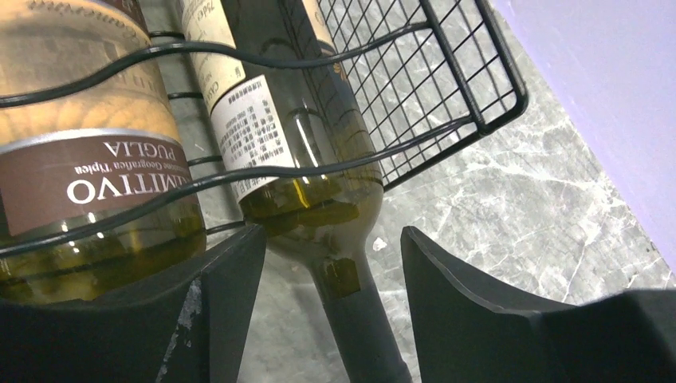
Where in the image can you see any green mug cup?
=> I don't see any green mug cup in this image.
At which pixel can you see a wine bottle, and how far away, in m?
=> <296, 144>, 0.150 m
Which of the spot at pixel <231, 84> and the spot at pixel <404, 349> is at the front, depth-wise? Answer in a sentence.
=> Looking at the spot at pixel <231, 84> and the spot at pixel <404, 349>, what sits nearer the lens is the spot at pixel <231, 84>.
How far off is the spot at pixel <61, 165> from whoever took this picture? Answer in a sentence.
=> The spot at pixel <61, 165> has a depth from the camera of 0.114 m.
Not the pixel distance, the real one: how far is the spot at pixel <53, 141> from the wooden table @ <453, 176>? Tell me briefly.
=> I can't see the wooden table here.
